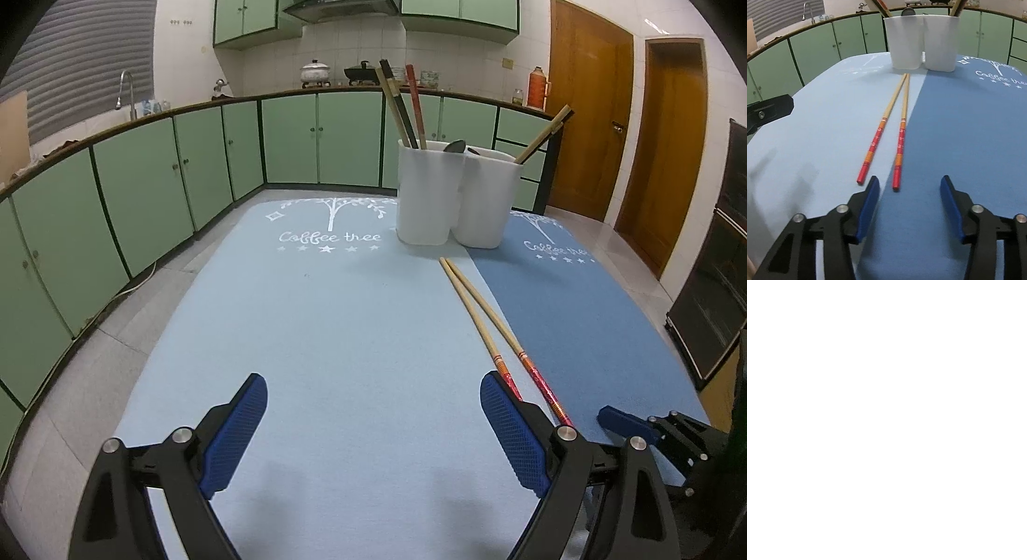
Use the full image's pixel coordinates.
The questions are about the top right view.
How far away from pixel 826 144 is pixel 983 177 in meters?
0.177

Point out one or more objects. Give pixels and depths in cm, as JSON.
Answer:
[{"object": "light blue felt mat", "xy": [821, 117], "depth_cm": 23.0}, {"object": "white plastic two-compartment utensil holder", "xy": [922, 42], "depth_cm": 26.6}, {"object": "darker blue felt mat", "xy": [985, 133], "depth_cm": 15.0}]

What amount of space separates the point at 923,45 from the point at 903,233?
32.3 cm

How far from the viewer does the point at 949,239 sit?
0.088 m

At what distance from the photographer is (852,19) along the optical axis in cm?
135.8

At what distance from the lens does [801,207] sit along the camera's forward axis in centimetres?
12.6

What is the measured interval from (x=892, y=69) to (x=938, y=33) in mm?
130

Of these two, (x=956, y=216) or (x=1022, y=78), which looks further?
(x=1022, y=78)

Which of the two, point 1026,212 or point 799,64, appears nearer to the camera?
point 1026,212

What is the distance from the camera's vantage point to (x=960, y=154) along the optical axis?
0.138 m

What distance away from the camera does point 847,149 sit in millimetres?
170

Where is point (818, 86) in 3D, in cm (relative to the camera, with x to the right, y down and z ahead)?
(-17.4, -12.9, 34.1)

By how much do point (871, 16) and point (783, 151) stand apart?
212.2 centimetres

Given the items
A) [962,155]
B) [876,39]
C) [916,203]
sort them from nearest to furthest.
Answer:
[916,203], [962,155], [876,39]

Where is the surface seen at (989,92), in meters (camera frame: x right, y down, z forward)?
(0.168, -0.083, 0.210)

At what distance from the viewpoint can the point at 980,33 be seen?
3.795 ft

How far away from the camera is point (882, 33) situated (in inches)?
72.45

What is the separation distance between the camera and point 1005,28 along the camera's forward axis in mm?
924
